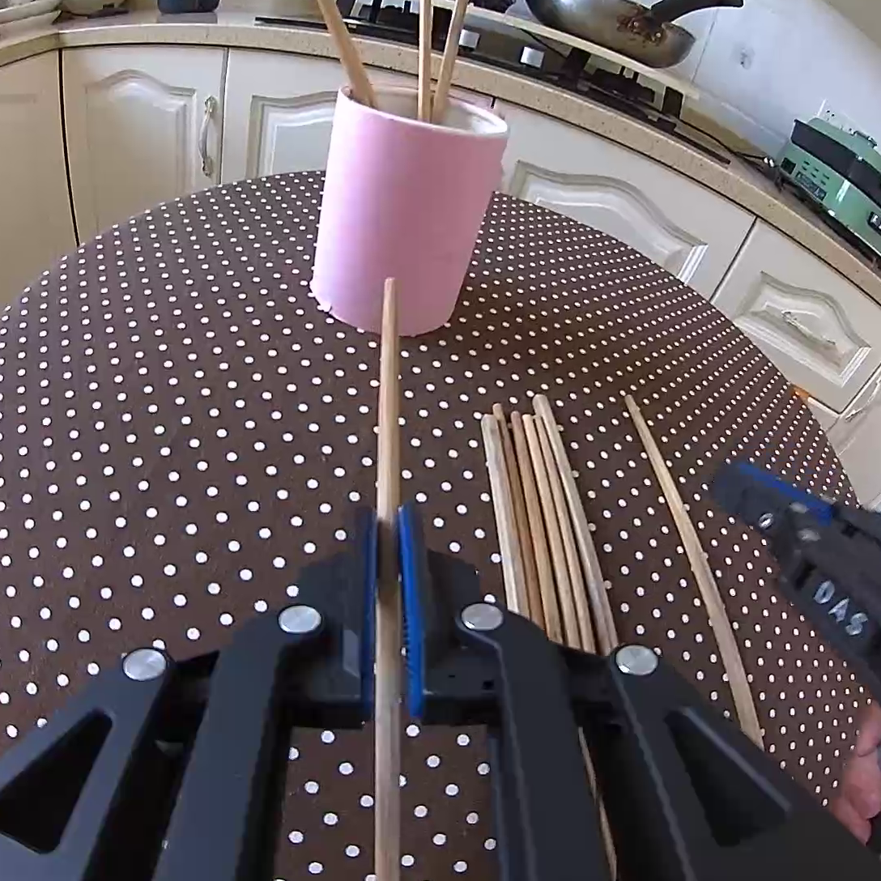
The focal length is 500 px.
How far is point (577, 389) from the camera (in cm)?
25.4
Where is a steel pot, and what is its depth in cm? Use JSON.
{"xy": [600, 14], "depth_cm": 54.6}
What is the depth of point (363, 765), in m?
0.12
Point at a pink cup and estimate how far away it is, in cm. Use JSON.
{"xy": [406, 187], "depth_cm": 19.8}
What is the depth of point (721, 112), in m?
0.85
